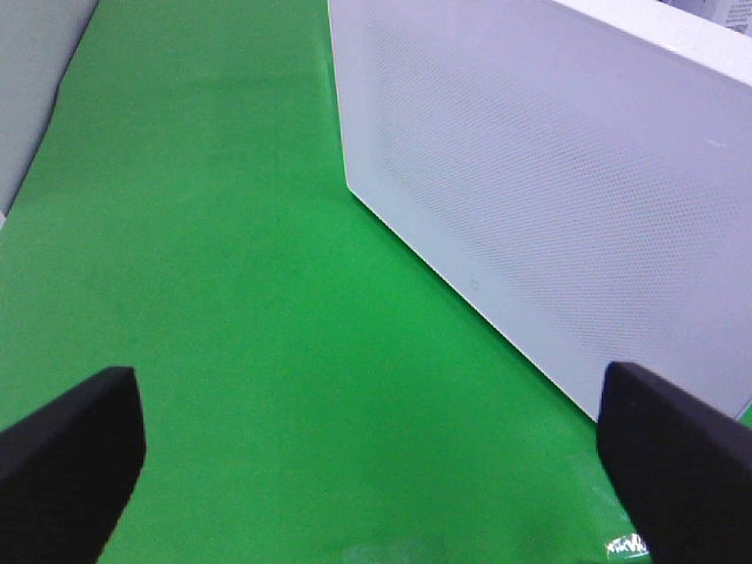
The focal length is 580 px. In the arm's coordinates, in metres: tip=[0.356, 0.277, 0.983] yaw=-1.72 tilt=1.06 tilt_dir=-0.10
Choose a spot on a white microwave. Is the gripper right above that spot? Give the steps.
White microwave: at (555, 147)
Where the gripper would land: below the picture
Offset right in the picture ≈ 0.080 m
Offset up in the picture ≈ 0.159 m
Picture right, in the arm's axes = (cos(yaw), sin(yaw)) = (cos(-1.72), sin(-1.72)) = (-0.149, -0.989)
Picture up, in the arm's axes = (-sin(yaw), cos(yaw)) = (0.989, -0.149)
Move = offset right · picture right + offset up · picture up = 0.080 · (-0.149, -0.989) + 0.159 · (0.989, -0.149) = (0.145, -0.103) m
Goal = tip + move = (0.356, 0.277) + (0.145, -0.103) = (0.501, 0.174) m
Length of the move = √(0.145² + (-0.103)²) = 0.178 m
Lined up (within 0.02 m)? 0.178 ≥ 0.02, so no
